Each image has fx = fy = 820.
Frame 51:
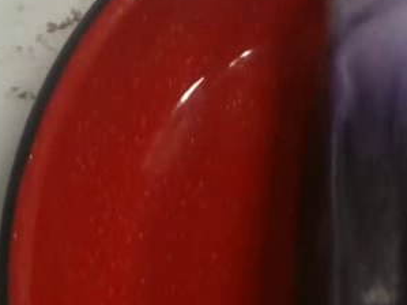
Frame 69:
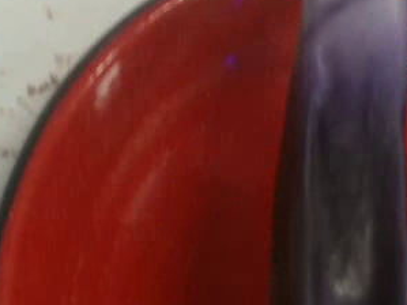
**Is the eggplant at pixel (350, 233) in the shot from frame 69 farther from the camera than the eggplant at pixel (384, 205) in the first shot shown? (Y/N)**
N

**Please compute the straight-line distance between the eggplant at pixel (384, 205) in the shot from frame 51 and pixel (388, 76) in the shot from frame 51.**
35 mm

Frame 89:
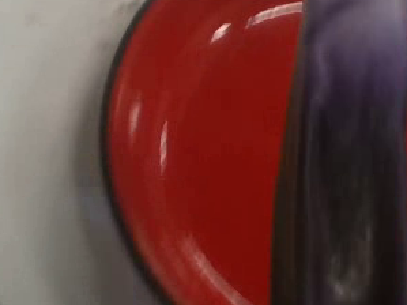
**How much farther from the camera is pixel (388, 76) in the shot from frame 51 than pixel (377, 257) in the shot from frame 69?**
45 mm

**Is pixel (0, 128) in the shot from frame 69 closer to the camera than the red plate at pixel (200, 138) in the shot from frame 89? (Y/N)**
Y

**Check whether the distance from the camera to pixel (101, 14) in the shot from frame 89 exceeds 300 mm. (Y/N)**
Y

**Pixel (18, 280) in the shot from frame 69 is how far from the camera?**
221 mm

